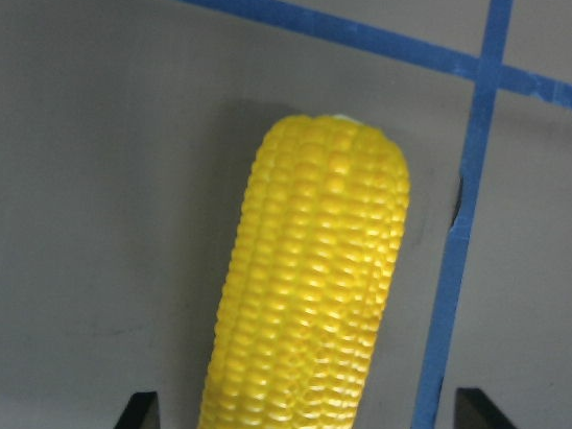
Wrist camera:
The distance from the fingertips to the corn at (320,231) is 6 centimetres.
